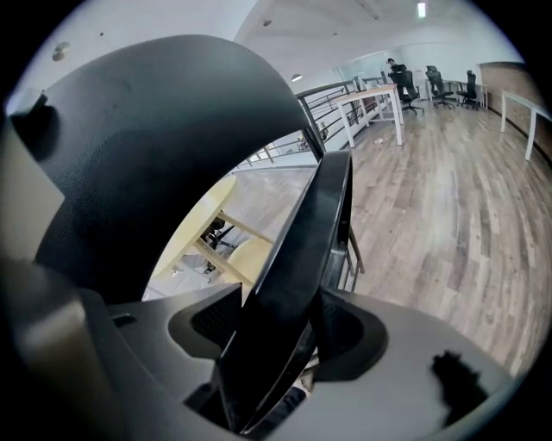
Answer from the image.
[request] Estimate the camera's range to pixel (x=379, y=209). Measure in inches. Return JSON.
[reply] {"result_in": 33.2}
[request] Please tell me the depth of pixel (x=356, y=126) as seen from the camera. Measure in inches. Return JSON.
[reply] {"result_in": 79.5}
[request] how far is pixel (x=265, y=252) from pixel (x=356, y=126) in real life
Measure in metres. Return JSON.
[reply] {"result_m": 2.910}
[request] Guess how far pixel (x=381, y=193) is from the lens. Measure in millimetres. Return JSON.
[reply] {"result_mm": 921}
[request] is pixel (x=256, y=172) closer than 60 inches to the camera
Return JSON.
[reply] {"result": false}
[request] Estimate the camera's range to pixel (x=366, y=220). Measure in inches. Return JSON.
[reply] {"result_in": 33.6}
